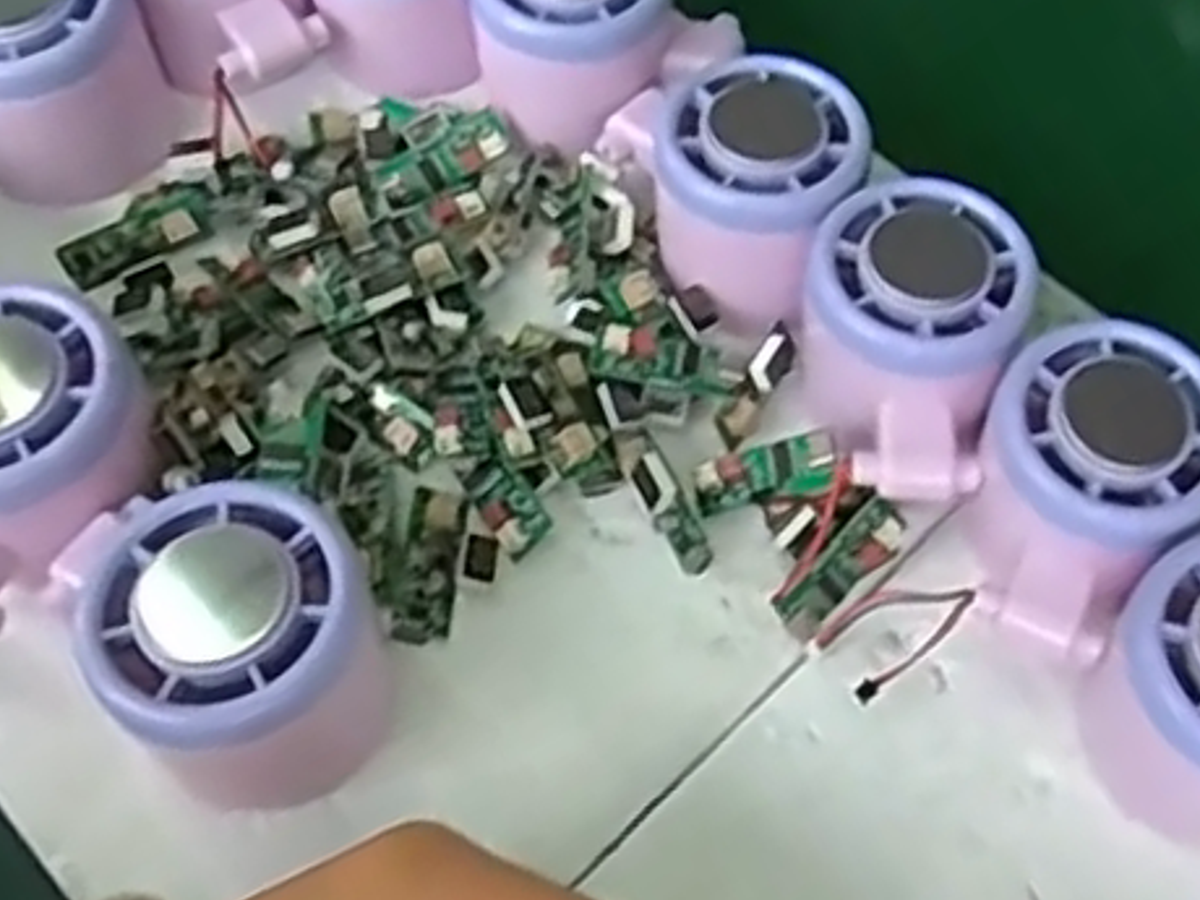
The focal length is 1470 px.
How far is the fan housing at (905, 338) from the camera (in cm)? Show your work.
Opposite edges: (919, 175), (917, 498)
Actual span ≈ 8.1 cm
Apparent span = √((919 − 917)² + (498 − 175)²) = 323 px
Distance from the camera = focal length × actual span / apparent span = 1470 × 8.1 / 323 = 36.9 cm
